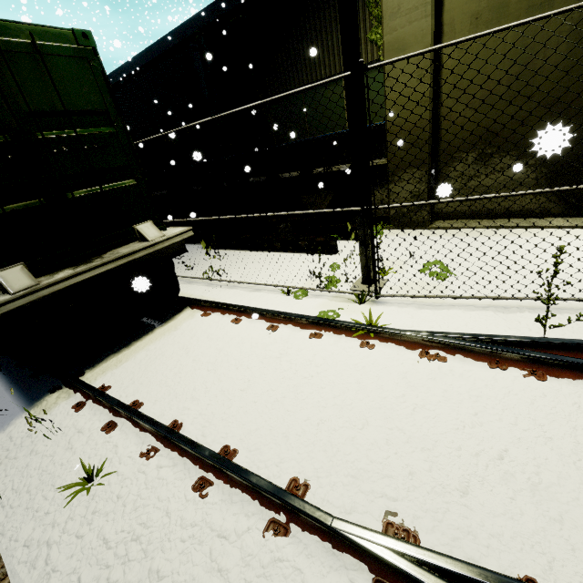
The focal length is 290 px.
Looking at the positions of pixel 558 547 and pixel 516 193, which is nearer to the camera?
pixel 558 547

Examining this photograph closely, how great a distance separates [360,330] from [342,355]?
43 cm

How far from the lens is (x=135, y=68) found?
2309 cm

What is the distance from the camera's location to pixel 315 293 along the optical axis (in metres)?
5.17

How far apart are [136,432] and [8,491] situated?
1204 mm

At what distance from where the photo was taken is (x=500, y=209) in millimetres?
6707

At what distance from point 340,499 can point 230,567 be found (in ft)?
2.69

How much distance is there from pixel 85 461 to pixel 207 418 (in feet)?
3.88

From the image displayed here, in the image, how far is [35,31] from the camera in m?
3.38

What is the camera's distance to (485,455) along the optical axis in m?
2.18

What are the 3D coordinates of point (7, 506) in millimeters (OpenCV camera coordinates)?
(-2572, 1945, 2643)

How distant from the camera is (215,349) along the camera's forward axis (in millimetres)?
4062

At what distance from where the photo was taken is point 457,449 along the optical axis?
2242 mm

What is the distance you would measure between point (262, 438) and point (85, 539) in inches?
58.5

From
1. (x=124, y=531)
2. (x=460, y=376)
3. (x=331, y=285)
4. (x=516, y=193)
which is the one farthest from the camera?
(x=331, y=285)

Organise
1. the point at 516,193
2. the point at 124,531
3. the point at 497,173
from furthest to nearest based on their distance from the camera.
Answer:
1. the point at 497,173
2. the point at 516,193
3. the point at 124,531

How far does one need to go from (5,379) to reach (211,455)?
162 inches

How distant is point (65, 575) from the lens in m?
2.06

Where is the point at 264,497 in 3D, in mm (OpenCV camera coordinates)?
(-197, 1512, 2137)

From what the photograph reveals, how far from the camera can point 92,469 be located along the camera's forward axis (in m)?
2.59

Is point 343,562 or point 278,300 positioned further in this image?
point 278,300

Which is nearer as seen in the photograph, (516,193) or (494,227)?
(516,193)

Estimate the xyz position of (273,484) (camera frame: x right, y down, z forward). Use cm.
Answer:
(-13, 139, 210)
